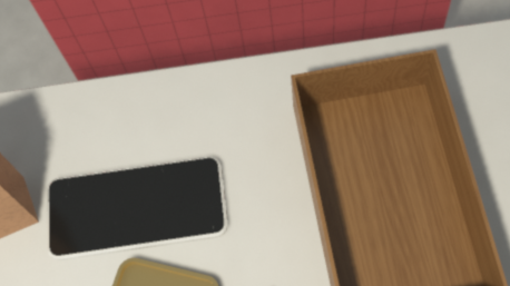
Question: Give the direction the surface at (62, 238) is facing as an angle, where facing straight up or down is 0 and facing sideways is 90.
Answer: about 0 degrees

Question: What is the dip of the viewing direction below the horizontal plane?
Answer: about 66 degrees

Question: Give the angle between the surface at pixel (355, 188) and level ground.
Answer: about 0 degrees

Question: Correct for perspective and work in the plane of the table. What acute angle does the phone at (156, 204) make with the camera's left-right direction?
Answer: about 7 degrees

